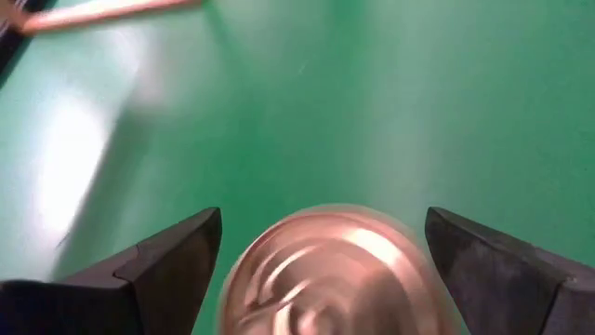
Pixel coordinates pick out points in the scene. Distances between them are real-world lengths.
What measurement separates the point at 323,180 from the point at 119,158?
161mm

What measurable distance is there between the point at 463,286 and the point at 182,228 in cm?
8.1

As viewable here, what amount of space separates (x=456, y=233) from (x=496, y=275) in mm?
16

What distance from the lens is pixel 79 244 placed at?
0.203 metres

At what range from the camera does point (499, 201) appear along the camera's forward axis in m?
0.144

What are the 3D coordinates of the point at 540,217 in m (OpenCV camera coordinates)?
(0.111, 0.021, 0.137)

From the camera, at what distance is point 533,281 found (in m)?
0.063

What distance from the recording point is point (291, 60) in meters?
0.219

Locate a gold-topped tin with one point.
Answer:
(336, 278)

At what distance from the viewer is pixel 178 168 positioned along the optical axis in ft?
0.678

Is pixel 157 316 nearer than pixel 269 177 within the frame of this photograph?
Yes

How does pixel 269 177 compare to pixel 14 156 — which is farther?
pixel 14 156

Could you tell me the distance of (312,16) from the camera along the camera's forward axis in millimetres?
232

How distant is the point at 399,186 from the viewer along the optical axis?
6.31 inches

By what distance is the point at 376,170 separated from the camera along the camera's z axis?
0.168 m

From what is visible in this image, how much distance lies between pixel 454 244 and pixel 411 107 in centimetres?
10.9

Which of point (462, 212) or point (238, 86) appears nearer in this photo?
point (462, 212)

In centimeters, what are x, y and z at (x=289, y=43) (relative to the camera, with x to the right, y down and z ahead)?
(-0.8, -9.7, 22.7)
